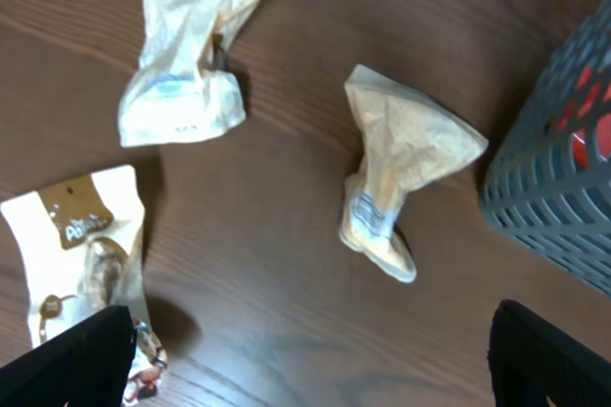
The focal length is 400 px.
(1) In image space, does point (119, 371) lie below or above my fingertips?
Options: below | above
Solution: below
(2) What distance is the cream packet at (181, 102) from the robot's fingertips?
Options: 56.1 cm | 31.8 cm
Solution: 31.8 cm
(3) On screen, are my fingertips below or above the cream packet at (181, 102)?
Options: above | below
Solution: below
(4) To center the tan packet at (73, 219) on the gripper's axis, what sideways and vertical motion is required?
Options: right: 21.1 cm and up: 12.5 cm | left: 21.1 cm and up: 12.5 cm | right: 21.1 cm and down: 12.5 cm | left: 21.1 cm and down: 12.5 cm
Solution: left: 21.1 cm and down: 12.5 cm
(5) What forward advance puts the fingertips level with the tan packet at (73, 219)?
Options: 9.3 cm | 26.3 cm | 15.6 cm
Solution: 26.3 cm
